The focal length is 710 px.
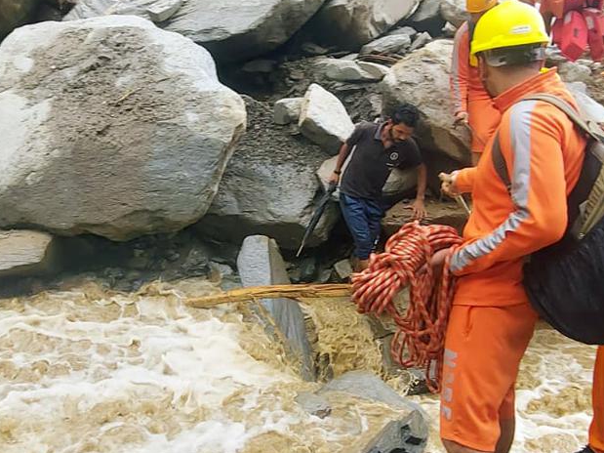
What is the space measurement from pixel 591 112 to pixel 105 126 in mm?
3729

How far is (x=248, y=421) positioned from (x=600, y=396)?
1.83m

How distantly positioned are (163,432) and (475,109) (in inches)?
113

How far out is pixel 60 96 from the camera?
17.9ft

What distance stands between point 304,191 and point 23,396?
9.03ft

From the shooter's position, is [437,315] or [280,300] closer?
[437,315]

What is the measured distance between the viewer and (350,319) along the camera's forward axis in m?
5.42

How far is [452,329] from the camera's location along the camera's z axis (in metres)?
2.34

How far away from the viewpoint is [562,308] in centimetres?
216

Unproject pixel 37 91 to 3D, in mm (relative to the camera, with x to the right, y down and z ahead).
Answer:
(-2023, -1031, 5537)

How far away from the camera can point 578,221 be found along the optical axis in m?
2.19

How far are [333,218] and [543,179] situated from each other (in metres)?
3.87

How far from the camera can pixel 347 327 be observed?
5.34 metres

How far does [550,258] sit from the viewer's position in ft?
7.25

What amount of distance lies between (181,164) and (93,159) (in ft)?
2.11

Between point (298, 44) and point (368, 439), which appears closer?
point (368, 439)

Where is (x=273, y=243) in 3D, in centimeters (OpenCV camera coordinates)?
(-22, 14, 563)

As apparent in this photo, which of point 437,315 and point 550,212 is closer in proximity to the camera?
point 550,212

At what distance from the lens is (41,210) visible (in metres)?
5.18

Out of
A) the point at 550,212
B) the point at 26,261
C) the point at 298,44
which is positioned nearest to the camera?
the point at 550,212

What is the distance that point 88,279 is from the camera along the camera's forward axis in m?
5.43

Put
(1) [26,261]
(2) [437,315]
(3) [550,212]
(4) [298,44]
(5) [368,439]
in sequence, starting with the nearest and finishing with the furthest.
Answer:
1. (3) [550,212]
2. (2) [437,315]
3. (5) [368,439]
4. (1) [26,261]
5. (4) [298,44]

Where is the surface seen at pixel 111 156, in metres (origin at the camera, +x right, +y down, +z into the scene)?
(-1.38, -0.50, 5.21)
